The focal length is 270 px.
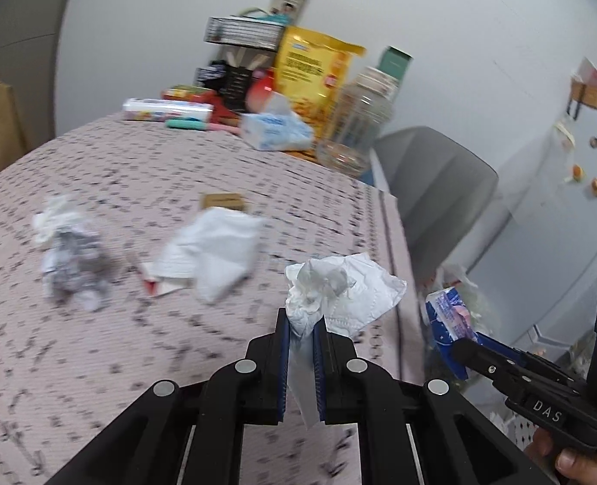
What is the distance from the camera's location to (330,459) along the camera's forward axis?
0.454 ft

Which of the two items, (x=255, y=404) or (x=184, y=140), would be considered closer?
(x=255, y=404)

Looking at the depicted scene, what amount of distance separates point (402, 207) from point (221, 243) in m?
0.753

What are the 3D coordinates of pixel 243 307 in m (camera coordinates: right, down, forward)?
(-0.047, 0.055, 0.219)

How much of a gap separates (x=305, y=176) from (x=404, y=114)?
61.7 cm

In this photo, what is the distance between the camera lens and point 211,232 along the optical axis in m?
0.190

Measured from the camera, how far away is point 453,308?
0.570 feet

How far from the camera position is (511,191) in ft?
2.663

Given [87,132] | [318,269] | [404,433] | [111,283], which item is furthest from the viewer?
[87,132]

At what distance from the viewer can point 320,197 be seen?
415mm

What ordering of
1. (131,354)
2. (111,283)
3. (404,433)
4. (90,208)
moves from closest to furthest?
(404,433) < (131,354) < (111,283) < (90,208)

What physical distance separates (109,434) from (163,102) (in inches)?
23.27

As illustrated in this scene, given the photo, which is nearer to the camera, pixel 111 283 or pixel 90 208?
pixel 111 283

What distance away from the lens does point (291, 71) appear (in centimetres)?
56.0

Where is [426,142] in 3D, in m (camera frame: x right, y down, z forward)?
(0.429, -0.335, 0.769)

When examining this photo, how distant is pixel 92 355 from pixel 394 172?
2.982 feet

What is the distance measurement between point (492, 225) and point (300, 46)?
1.063 metres

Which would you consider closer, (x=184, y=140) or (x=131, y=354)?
(x=131, y=354)

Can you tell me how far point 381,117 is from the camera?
0.462 meters

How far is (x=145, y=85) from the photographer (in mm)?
892

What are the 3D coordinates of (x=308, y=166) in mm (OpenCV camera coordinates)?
(19, -147, 495)

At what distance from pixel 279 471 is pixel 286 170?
16.94 inches

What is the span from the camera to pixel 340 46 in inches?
19.93
